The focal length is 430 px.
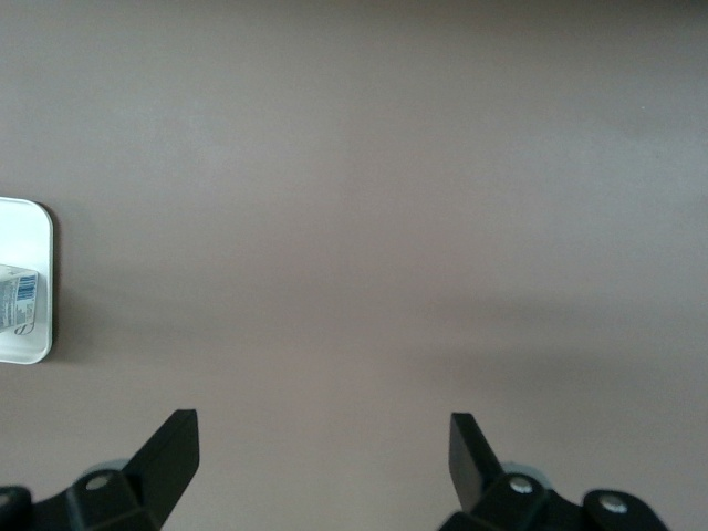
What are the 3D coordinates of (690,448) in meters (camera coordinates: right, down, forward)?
(0.453, 0.246, 0.576)

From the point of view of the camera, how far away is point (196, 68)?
51.8cm

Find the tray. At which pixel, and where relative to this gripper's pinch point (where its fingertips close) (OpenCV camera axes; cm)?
(22, 238), offset (-42.1, -9.7, 38.4)

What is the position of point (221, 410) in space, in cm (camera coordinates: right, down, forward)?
(-18.6, 19.8, 58.7)

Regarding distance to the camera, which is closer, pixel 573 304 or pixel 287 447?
pixel 573 304

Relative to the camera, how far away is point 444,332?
56.1cm

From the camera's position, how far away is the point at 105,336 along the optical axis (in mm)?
575

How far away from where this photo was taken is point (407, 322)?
56.0cm

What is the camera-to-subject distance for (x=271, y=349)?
57.1 centimetres

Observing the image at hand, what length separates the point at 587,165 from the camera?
52.4 centimetres

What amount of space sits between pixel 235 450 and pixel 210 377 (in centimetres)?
11.1

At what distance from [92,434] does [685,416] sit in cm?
81.5

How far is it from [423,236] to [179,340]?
1.151ft

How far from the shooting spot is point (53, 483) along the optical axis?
0.610 m

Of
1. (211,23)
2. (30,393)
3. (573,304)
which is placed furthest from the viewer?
(30,393)

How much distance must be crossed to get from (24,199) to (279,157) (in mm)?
337

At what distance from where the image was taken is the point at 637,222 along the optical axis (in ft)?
1.748

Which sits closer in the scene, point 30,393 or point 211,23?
point 211,23
